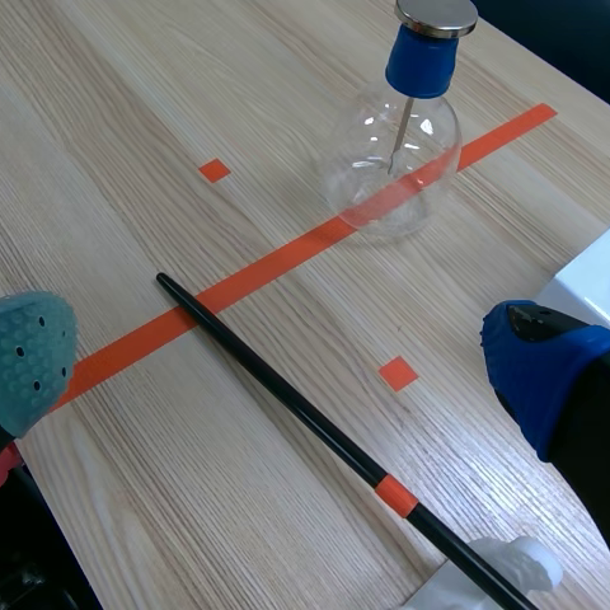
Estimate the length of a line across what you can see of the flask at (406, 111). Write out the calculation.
True size ≈ 7.3 cm
Endpoints: (362, 89), (460, 138)
Size in the image = √((460 - 362)² + (138 - 89)²) = 110 px
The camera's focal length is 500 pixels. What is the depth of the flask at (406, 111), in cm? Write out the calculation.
Distance from the camera = focal length · true size / size in the image = 500 · 7.3 / 110 = 33.2 cm
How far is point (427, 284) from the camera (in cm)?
36.4
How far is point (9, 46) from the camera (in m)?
0.445
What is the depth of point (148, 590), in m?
0.248
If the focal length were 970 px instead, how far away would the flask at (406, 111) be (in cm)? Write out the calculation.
Distance from the camera = focal length · true size / size in the image = 970 · 7.3 / 110 = 64.4 cm
